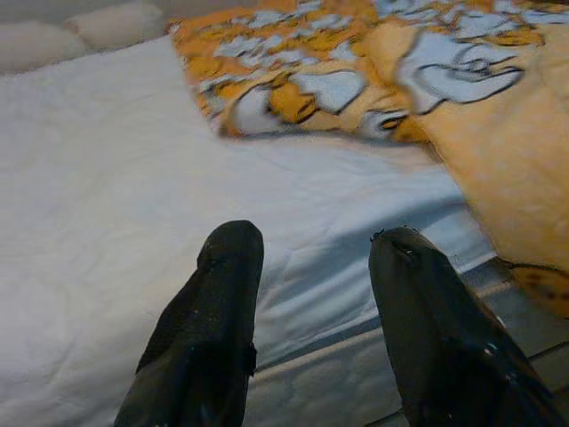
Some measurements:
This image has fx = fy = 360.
Please report the distance between the lens and the surface at <226, 184>.
[A] 48.9 inches [B] 30.1 inches [C] 11.4 inches [D] 18.5 inches

D

Is the surface at <93, 141> at less than 41 inches from the camera?
[A] Yes [B] No

A

Does the surface at <92, 281> fall at a range of less than 5.9 inches from the camera?
[A] No [B] Yes

A

Find out if the surface at <547, 293> is farther than 10 inches from the camera
[A] No [B] Yes

B

how far is the surface at <92, 281> from the surface at <236, 170> in real life
[A] 8.7 inches [B] 5.5 inches [C] 13.8 inches

A

